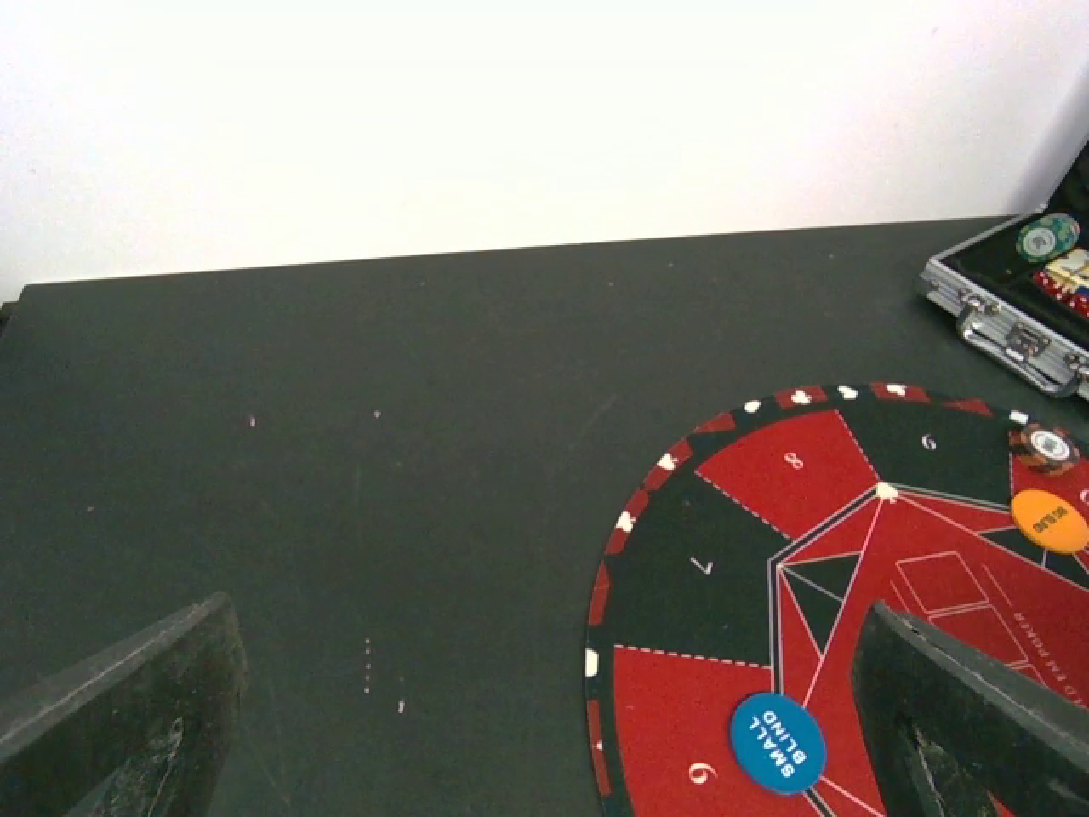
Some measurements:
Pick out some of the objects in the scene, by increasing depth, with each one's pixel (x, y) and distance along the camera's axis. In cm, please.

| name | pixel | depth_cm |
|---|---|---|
| blue small blind button | [773, 739] | 33.9 |
| red and black poker mat | [735, 588] | 39.9 |
| orange poker button | [1052, 523] | 44.3 |
| black poker chip | [1043, 450] | 47.4 |
| silver aluminum case | [1047, 359] | 52.7 |
| green poker chip | [1050, 235] | 63.9 |

